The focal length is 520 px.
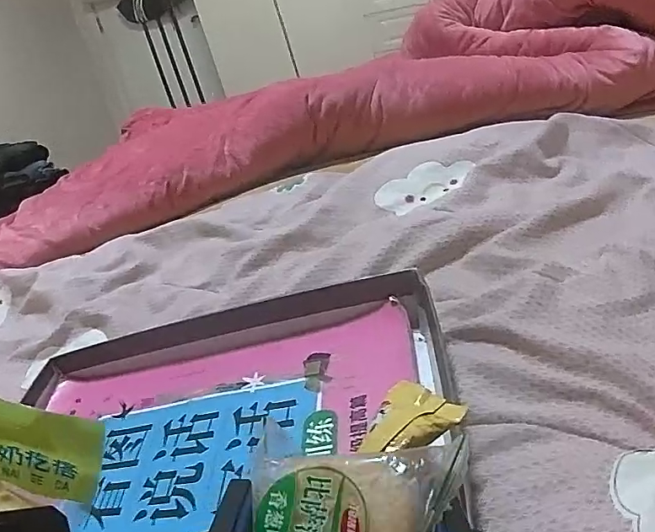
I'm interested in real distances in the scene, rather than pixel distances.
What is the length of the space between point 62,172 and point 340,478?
98.37 inches

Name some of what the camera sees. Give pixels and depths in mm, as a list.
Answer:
- round pastry (340, 529): 95 mm

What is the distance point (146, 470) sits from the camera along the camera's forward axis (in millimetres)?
276

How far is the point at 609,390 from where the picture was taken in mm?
227

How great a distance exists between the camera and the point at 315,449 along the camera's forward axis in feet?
0.841

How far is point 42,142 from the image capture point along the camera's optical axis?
100.96 inches

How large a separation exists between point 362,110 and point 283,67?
6.657 ft

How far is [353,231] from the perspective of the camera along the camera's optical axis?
44.7cm

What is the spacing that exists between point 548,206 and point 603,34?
57.6 cm

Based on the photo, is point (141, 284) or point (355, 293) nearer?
point (355, 293)

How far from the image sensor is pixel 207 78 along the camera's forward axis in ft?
10.504

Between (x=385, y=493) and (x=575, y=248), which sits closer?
(x=385, y=493)

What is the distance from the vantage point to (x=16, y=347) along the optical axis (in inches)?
18.87

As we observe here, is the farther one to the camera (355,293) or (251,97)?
(251,97)

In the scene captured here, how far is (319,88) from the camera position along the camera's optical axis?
2.500 ft

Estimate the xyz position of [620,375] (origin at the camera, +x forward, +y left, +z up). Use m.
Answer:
(0.232, -0.151, -0.051)

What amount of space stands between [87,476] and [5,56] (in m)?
2.988

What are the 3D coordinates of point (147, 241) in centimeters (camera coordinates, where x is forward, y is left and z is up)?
(57.1, 20.5, 3.3)
